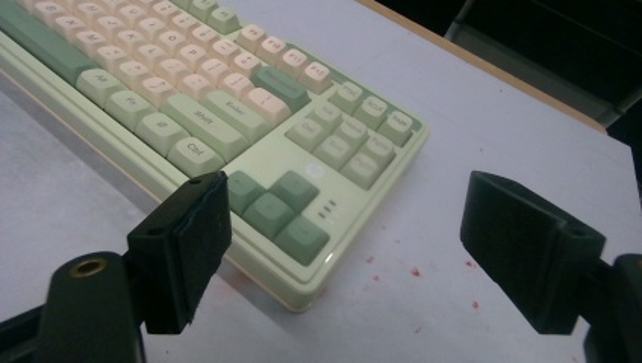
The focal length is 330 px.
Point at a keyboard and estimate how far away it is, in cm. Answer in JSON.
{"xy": [194, 97], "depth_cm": 18.8}
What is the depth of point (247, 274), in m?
0.152
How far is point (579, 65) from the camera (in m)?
1.334
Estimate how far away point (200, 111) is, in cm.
17.9
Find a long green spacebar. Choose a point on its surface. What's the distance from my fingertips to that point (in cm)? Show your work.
Where the fingertips would meet: pixel (346, 200), depth ~ 11.2 cm
Long green spacebar: pixel (29, 34), depth ~ 18.4 cm
Forward = object depth - fingertip depth = 18.4 - 11.2 = 7.2 cm
Right of the fingertips ~ -17.2 cm
Down from the fingertips ~ -8.9 cm
Straight-line distance = sqrt(forward**2 + right**2 + down**2) = sqrt(7.2**2 + (-17.2)**2 + (-8.9)**2) = 20.7 cm
